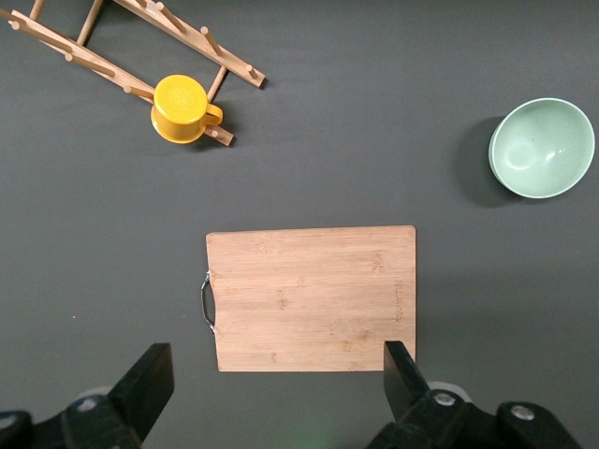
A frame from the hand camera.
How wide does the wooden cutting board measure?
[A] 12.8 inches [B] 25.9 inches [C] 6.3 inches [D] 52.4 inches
A
